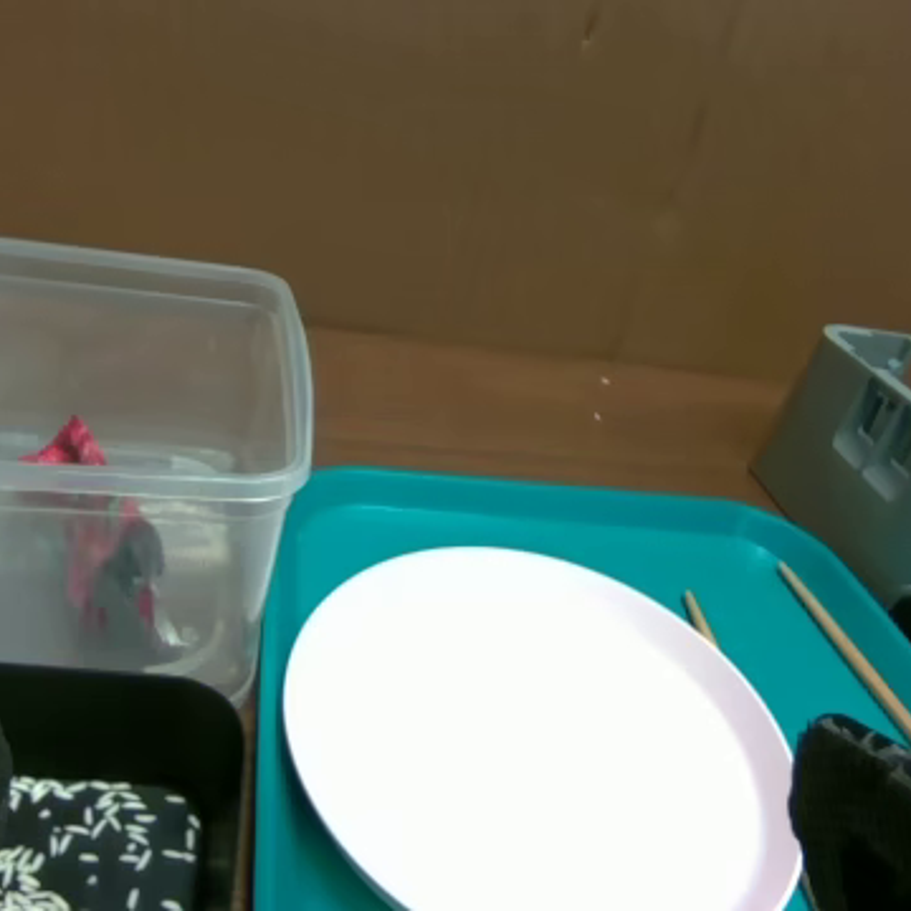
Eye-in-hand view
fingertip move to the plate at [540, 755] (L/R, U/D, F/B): Right by 49 mm, down by 156 mm and forward by 150 mm.
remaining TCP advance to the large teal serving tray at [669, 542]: 311 mm.
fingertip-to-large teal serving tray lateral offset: Right by 143 mm.
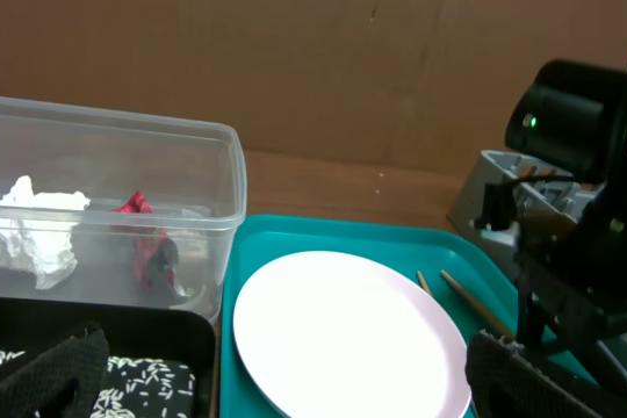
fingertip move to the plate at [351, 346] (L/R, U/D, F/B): Right by 49 mm, down by 156 mm and forward by 149 mm.
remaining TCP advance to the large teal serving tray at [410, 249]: 311 mm.
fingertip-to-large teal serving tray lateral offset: Right by 143 mm.
